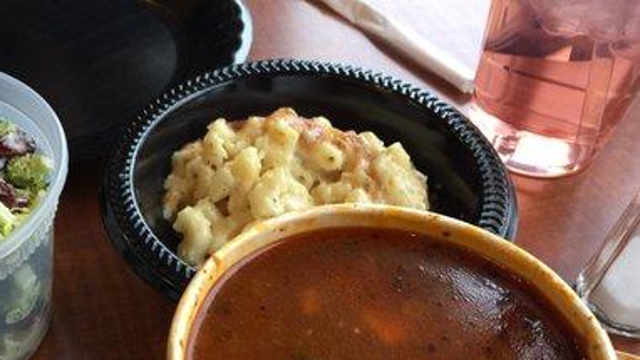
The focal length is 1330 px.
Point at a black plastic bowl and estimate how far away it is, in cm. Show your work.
Pixel: (309, 94)
Opposite edges: (108, 164), (480, 134)
Size in pixels = √((480 - 108)² + (164 - 134)²) = 373 px
True size ≈ 13.7 cm
Distance from the camera = focal length × true size / size in pixels = 1330 × 13.7 / 373 = 48.8 cm
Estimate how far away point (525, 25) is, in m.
0.505
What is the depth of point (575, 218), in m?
0.512
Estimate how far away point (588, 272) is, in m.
0.484
